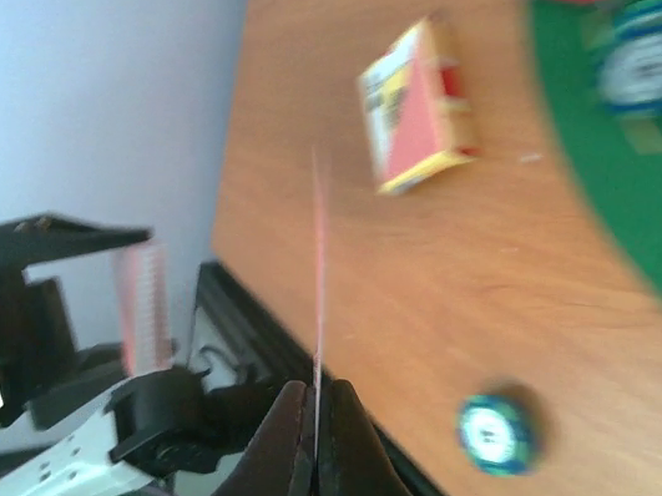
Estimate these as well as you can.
Operator: Estimate the camera's range to point (153, 89).
(A) 611 millimetres
(B) 310 millimetres
(C) 435 millimetres
(D) 221 millimetres
Robot: A
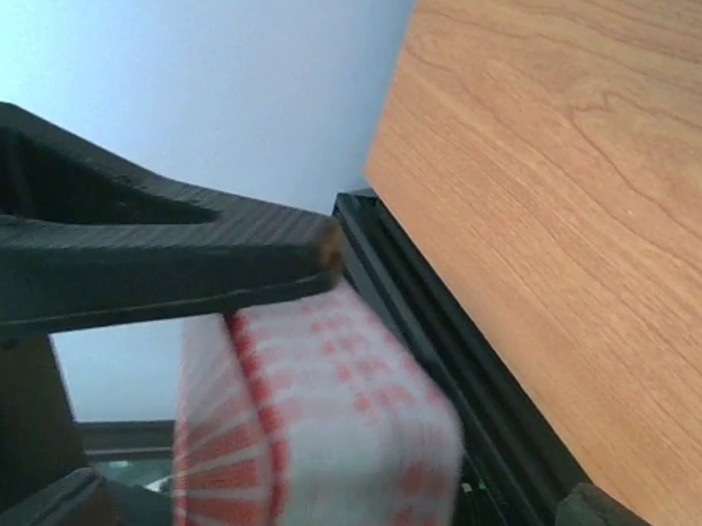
Operator: Estimate the camera's range to point (677, 251).
(A) 47 millimetres
(B) 225 millimetres
(C) 103 millimetres
Robot: B
